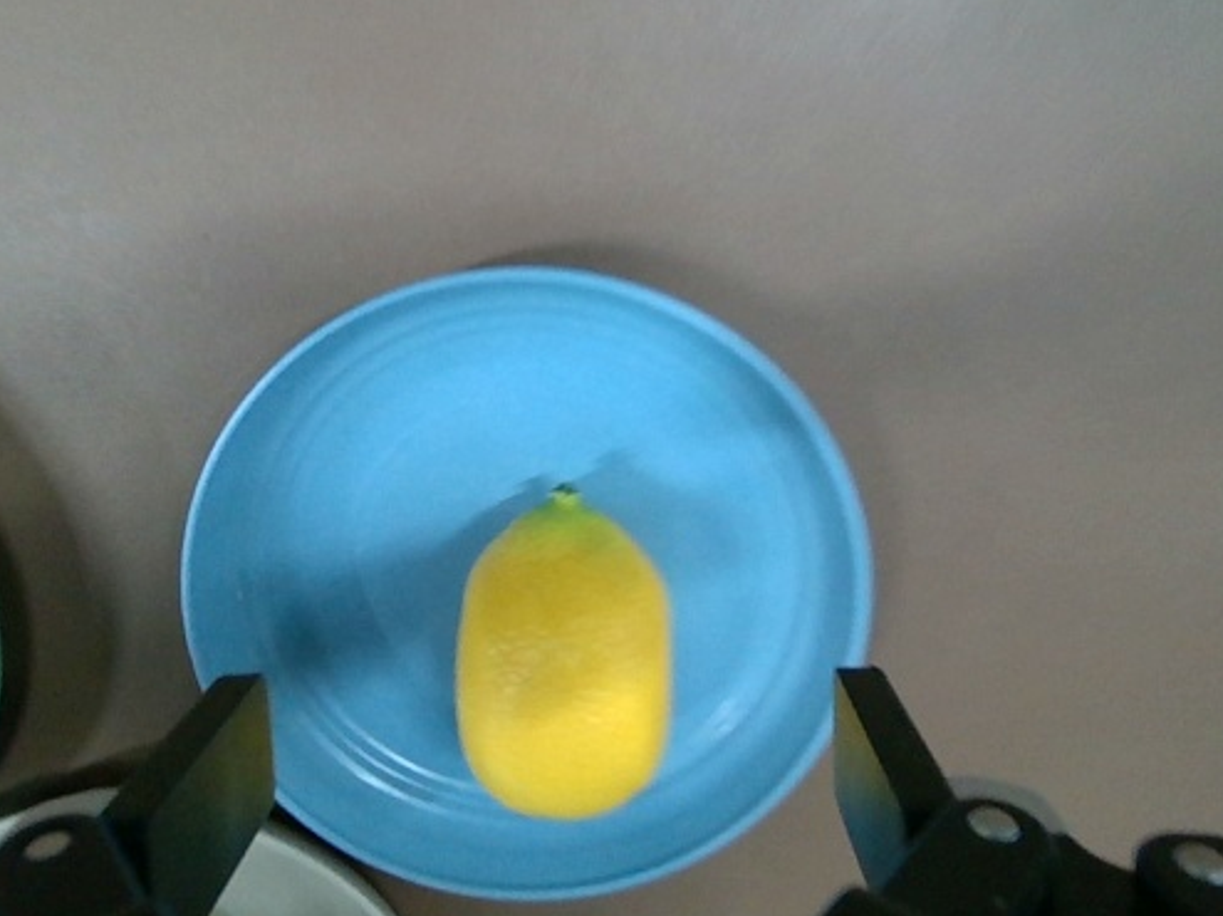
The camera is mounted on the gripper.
> Not the length, the width: how wide is the lemon at 565,635?
[A] 8.8 centimetres
[B] 2.0 centimetres
[C] 3.3 centimetres
[D] 5.4 centimetres
[D]
> Length of the lemon at 565,635?
[A] 17.3 centimetres
[B] 8.4 centimetres
[B]
